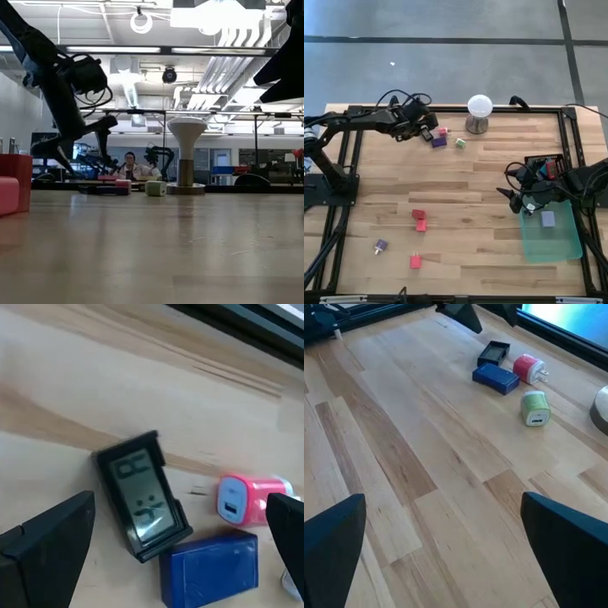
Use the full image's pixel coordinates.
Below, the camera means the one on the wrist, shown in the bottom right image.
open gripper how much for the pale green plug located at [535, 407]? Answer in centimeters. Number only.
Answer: 3.3
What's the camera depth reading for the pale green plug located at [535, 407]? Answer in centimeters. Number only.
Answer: 32.9
